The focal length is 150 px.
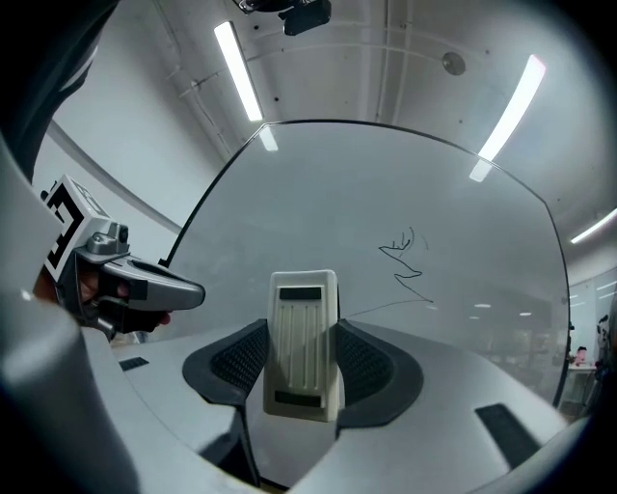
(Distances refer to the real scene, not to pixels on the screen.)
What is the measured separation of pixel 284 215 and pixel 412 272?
0.224 m

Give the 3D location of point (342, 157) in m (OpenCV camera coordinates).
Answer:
(0.080, -0.200, 0.296)

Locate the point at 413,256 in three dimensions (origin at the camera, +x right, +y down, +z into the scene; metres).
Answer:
(0.156, 0.015, 0.187)

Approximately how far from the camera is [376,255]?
19.8 centimetres

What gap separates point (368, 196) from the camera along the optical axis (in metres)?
0.241

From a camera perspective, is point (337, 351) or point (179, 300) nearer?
point (337, 351)

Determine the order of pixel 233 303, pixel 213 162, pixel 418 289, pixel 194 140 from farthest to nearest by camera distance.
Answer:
pixel 213 162 → pixel 194 140 → pixel 233 303 → pixel 418 289

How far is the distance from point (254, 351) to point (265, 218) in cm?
22.2

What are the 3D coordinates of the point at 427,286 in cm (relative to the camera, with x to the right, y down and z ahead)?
(16.9, 5.7, 16.7)

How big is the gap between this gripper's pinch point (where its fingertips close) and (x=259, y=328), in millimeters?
32

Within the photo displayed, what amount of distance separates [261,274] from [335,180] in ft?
0.721

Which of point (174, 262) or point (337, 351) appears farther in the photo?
point (174, 262)

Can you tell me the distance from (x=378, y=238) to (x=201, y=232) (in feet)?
1.152

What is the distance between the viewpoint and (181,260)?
0.264 m

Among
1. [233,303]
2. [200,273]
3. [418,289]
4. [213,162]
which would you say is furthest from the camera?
[213,162]

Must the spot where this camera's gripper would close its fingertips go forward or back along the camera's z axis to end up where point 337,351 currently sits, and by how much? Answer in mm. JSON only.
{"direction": "back", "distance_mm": 23}

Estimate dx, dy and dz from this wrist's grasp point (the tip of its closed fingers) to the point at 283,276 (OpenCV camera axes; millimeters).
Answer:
(-11, -30, 0)

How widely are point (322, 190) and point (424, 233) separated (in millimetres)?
193

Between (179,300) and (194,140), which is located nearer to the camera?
(179,300)

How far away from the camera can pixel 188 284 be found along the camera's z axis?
0.125 meters

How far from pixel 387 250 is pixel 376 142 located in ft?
0.977

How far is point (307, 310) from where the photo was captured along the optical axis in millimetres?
96

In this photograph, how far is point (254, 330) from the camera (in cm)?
8.1

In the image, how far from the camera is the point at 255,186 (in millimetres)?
304

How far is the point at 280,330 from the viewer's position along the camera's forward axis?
94 millimetres

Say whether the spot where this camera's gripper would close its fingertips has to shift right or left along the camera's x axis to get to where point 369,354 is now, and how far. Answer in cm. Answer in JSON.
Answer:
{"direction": "right", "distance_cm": 3.7}

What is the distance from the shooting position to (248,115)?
1.298 m
